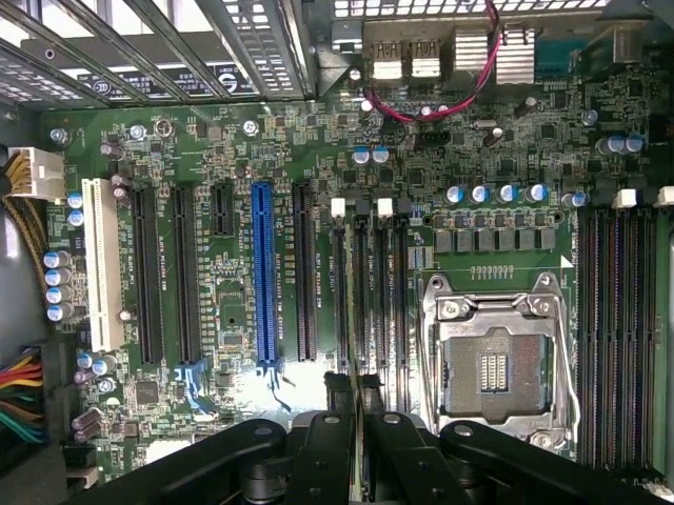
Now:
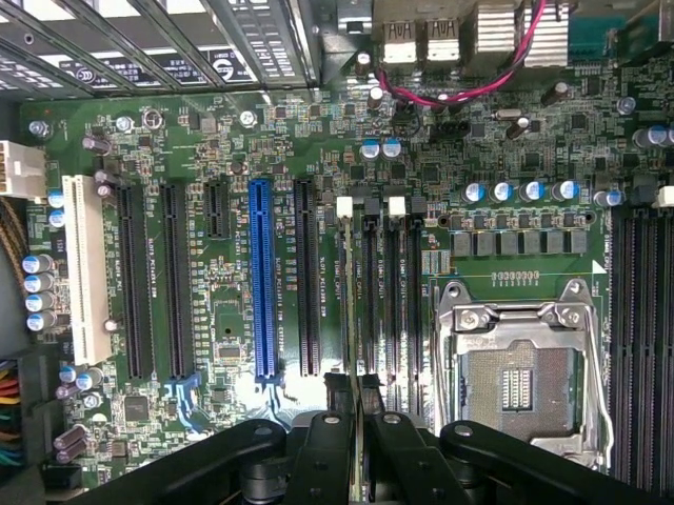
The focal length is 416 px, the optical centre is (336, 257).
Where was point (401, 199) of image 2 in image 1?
[389, 200]
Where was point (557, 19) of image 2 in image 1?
[524, 43]
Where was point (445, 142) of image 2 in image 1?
[429, 149]
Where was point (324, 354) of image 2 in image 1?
[320, 340]
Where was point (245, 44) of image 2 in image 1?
[248, 60]
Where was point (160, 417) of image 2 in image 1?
[169, 400]
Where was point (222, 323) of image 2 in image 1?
[227, 313]
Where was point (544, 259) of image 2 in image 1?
[518, 254]
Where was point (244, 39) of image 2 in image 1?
[247, 56]
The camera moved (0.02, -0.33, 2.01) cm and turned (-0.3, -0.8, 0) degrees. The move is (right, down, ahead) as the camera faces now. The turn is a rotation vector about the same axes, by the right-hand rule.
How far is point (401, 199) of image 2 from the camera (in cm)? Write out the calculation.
Same point in image 1: (389, 200)
Lens distortion: small
Corrected for the turn = (389, 200) rotated by (0.3, 0.8, 0) degrees = (395, 198)
Parallax in x = 395 - 401 = -6 px, too small to triangulate
Depth by eye: about 17.3 cm
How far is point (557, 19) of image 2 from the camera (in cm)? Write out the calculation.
Same point in image 1: (524, 43)
Lens distortion: small
Corrected for the turn = (524, 43) rotated by (0.3, 0.8, 0) degrees = (532, 39)
Parallax in x = 532 - 557 = -25 px
Pixels from centre = 532 - 336 = 196 px
Depth = (focal length * move right - pixels from centre * move ahead) / parallax = (416 * 0.02 - 196 * 2.01) / (-25) = (8.32 - 393.96) / (-25) = -385.64 / (-25) = 15.4 cm
